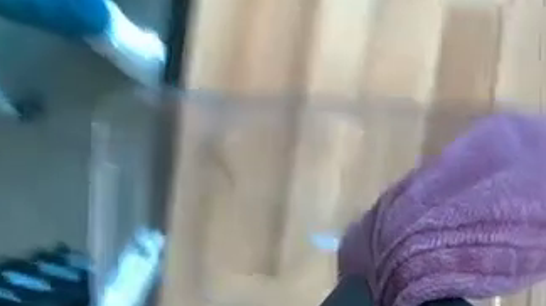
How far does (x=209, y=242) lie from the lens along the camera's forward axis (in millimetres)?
428

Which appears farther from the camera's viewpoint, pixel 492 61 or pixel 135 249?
pixel 135 249

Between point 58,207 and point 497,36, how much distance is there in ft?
4.634

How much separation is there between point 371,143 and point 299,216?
0.076 m

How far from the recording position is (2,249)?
1.620m

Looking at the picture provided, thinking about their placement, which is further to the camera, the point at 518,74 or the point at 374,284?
the point at 518,74

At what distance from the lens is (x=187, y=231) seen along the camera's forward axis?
0.433m

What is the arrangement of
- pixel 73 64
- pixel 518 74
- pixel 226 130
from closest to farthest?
1. pixel 518 74
2. pixel 226 130
3. pixel 73 64

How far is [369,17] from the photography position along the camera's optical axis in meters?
0.385

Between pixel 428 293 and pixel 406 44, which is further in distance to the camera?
pixel 406 44

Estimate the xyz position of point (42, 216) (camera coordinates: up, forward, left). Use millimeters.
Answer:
(-177, 1566, 623)

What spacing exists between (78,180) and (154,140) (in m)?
1.161

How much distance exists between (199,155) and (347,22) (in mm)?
149

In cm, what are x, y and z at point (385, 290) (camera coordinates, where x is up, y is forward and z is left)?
(-2.4, 9.2, -2.0)

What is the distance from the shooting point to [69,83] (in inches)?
59.26

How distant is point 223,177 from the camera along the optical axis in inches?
16.66

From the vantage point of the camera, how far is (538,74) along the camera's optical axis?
351 millimetres

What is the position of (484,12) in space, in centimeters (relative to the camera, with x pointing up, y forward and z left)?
(9.5, 36.1, -14.3)

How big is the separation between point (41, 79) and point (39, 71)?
2.2cm

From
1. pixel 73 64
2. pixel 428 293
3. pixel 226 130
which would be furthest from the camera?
pixel 73 64

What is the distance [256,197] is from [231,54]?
0.353ft

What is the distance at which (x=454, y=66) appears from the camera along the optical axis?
368mm

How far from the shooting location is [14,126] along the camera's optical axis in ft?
5.168
